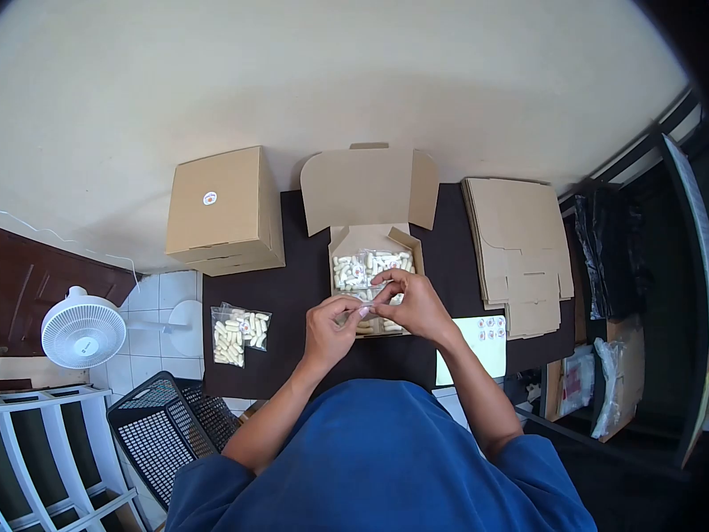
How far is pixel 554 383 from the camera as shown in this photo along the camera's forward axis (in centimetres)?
83.8

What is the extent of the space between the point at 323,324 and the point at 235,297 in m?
0.36

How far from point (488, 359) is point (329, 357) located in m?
0.46

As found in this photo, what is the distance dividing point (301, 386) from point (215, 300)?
1.272ft

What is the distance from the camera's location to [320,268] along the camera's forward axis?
0.67 metres

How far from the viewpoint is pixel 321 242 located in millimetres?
677

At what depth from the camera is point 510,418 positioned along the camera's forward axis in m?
0.31

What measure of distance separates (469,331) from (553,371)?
65.0 cm

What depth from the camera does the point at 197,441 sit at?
772mm

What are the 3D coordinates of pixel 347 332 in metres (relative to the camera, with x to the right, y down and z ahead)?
(-0.010, 0.099, 0.396)

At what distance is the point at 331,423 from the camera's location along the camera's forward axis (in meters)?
0.32

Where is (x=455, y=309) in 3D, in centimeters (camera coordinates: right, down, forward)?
(25.3, 10.4, 64.1)

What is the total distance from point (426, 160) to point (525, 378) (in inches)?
47.74

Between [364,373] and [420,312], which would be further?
[364,373]

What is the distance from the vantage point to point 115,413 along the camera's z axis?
0.54 meters

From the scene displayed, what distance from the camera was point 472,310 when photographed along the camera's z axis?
64.0 cm

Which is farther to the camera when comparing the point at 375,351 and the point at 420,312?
the point at 375,351

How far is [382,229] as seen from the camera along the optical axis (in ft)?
2.23

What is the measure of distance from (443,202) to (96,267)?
220.0 centimetres

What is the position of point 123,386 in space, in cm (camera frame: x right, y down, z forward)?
(-142.0, 74.7, 111.3)
